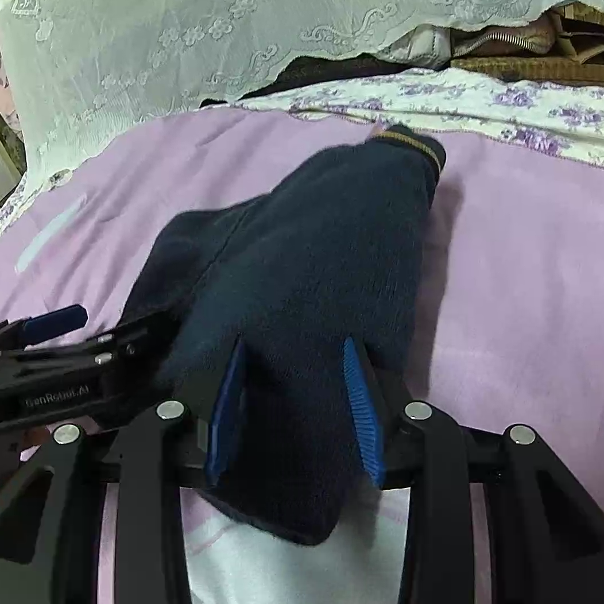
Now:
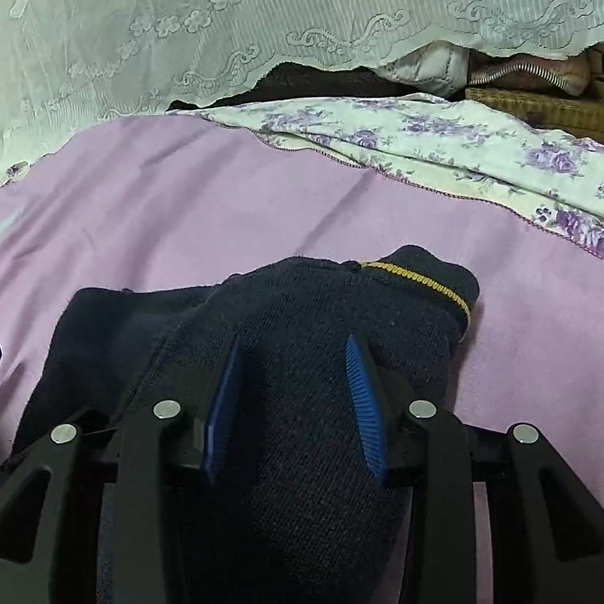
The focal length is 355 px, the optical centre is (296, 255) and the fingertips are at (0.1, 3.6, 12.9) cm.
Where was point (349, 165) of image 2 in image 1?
[362, 123]
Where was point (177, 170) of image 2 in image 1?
[226, 145]
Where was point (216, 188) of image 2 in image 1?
[261, 152]
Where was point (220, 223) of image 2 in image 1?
[271, 172]
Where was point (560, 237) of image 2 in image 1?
[519, 146]
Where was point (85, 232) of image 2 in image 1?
[158, 196]
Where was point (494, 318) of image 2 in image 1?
[473, 198]
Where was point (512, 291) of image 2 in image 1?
[484, 182]
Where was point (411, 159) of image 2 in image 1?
[409, 112]
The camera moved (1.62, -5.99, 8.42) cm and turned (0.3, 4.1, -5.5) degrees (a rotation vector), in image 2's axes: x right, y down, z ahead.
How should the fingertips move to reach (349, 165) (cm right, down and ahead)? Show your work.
Match in image 1: (362, 123)
Lens distortion: too large to triangulate
Depth by eye ≈ 26.6 cm
Right of the camera ≈ 4.1 cm
Down from the camera ≈ -6.9 cm
From the fingertips = (right, down, depth) − fingertips = (4.1, -6.9, 26.6) − (0.1, 3.6, 12.9) = (4.0, -10.5, 13.7) cm
Would closing now pinch that exact spot? no
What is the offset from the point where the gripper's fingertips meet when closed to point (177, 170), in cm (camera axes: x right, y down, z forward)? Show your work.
Match in image 1: (226, 145)
Lens distortion: too large to triangulate
Depth by eye ≈ 33.5 cm
Right of the camera ≈ -11.9 cm
Down from the camera ≈ -8.5 cm
From the fingertips = (right, down, depth) − fingertips = (-11.9, -8.5, 33.5) − (0.1, 3.6, 12.9) = (-12.0, -12.1, 20.6) cm
Would closing now pinch that exact spot? no
